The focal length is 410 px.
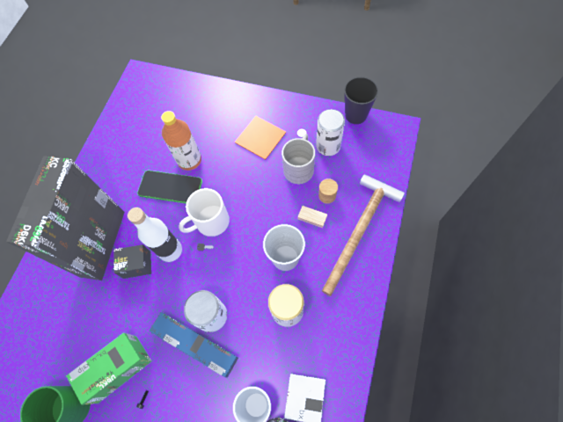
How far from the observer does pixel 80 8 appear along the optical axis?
2.269 m

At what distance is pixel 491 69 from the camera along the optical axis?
1984 mm

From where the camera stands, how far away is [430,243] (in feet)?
5.433

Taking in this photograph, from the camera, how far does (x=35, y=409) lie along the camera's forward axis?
32.36 inches

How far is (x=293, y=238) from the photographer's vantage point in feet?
3.117

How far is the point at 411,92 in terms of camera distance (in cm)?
195.0

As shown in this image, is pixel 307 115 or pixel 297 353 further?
pixel 307 115

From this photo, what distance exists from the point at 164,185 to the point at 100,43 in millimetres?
1506

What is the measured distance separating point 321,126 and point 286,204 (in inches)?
8.45

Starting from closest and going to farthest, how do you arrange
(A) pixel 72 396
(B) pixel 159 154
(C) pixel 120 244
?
(A) pixel 72 396 < (C) pixel 120 244 < (B) pixel 159 154

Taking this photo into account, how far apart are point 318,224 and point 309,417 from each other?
42.6 centimetres

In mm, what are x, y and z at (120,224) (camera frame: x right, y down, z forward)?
(-411, 35, 1041)

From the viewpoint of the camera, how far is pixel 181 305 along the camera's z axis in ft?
3.141

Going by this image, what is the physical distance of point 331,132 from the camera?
99.0 centimetres

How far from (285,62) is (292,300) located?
5.012ft

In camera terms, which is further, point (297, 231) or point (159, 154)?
point (159, 154)

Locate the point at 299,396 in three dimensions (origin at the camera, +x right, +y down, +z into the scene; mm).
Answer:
(37, 385, 845)
